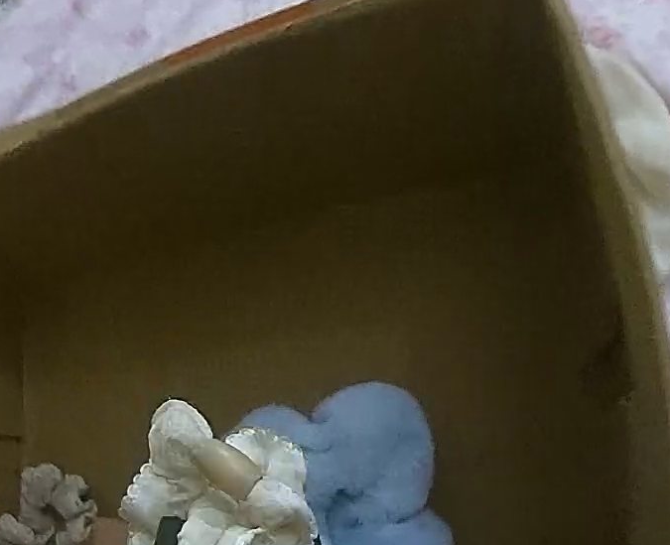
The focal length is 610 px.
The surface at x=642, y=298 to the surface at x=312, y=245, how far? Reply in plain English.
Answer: The Euclidean distance from the surface at x=642, y=298 to the surface at x=312, y=245 measures 15.7 centimetres.
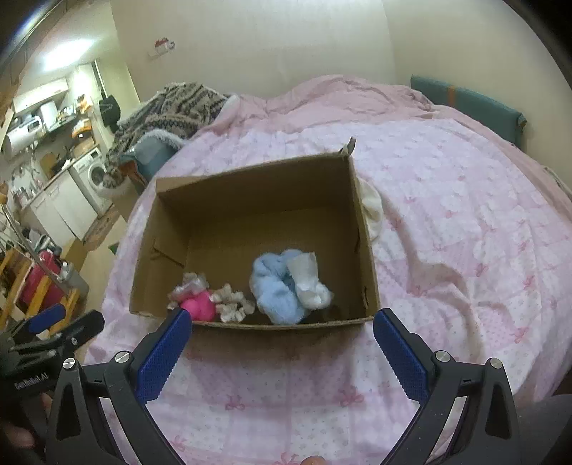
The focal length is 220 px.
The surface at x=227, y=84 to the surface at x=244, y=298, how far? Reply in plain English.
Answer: The Euclidean distance from the surface at x=227, y=84 to the surface at x=244, y=298 measures 167.9 centimetres.
